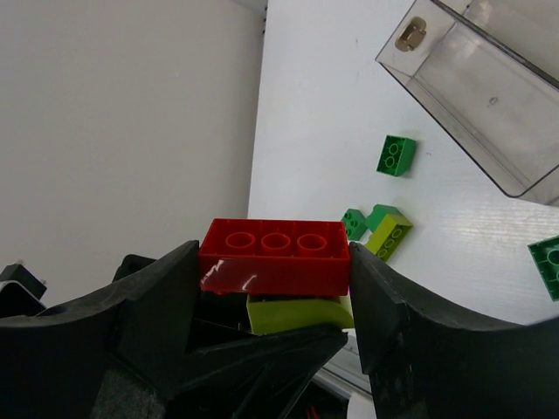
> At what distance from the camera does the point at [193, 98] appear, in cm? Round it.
75 cm.
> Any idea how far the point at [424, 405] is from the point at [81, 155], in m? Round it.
0.71 m.
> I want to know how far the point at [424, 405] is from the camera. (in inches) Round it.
3 in.
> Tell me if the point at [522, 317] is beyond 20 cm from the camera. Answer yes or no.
Yes.
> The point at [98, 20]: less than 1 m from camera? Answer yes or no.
Yes.
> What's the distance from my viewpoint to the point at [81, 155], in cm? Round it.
63 cm.
